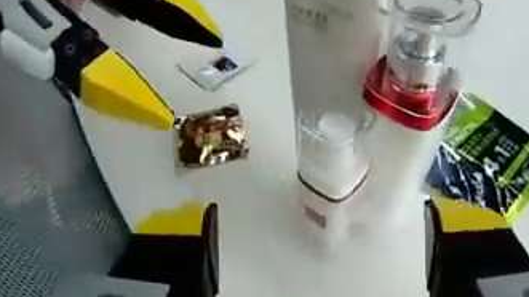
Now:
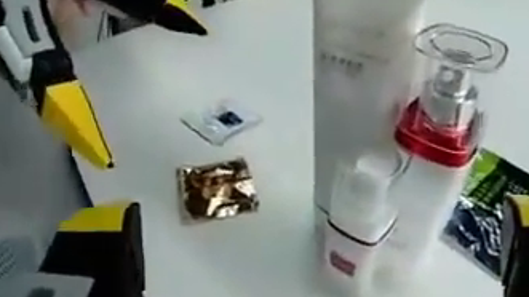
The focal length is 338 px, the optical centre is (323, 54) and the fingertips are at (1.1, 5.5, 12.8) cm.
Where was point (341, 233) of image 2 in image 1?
[310, 189]
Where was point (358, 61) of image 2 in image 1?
[324, 14]
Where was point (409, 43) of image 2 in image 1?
out of view
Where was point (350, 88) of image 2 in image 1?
[317, 42]
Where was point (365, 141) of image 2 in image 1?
[332, 97]
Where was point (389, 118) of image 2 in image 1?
[356, 75]
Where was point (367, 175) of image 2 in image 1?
[328, 135]
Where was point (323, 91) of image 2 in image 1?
[295, 43]
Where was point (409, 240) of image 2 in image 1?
[382, 196]
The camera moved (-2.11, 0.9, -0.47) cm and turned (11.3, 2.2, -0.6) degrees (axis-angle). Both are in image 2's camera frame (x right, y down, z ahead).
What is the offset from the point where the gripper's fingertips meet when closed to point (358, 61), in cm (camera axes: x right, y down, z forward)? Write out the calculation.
Match in image 1: (324, 14)
Lens distortion: small
Corrected for the turn = (324, 14) rotated by (-11.3, -2.2, 0.6) degrees = (311, 81)
Parallax in x = 311 - 358 = -47 px
Pixels from centre = 311 - 323 = -12 px
Depth = (focal length · move right - pixels from centre · move ahead) / parallax = (338 · (-2.11) - (-12) · (-0.47)) / (-47) = (-713.18 - 5.64) / (-47) = -718.82 / (-47) = 15.3 cm
Right of the camera = (x - centre x) · depth / focal length = (358 - 323) · 15.3 / 338 = 1.6 cm
Down from the camera = (y - centre y) · depth / focal length = (61 - 54) · 15.3 / 338 = 0.3 cm
Offset = (right, down, depth) - fingertips = (1.6, 0.3, 15.3) - (1.1, 5.5, 12.8) = (0.5, -5.2, 2.5) cm
Is that point where the fingertips would close? no
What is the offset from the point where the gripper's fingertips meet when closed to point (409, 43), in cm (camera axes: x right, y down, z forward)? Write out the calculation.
Match in image 1: out of view, so can't triangulate
Estimated depth ≈ 14.0 cm
Right of the camera = (x - centre x) · depth / focal length = (409 - 323) · 14.0 / 338 = 3.6 cm
Down from the camera = (y - centre y) · depth / focal length = (43 - 54) · 14.0 / 338 = -0.5 cm
Offset = (right, down, depth) - fingertips = (3.6, -0.5, 14.0) - (1.1, 5.5, 12.8) = (2.5, -6.0, 1.2) cm
Is that point where the fingertips would close? no
